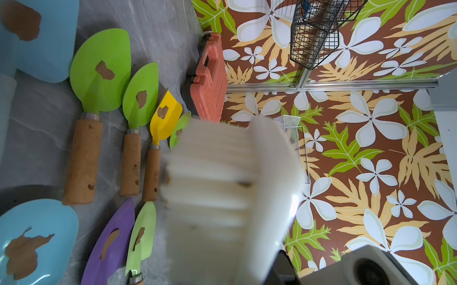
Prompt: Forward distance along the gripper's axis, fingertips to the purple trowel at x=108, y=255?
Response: It's 6.3 cm.

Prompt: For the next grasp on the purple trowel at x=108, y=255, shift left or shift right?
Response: Left, no doubt.

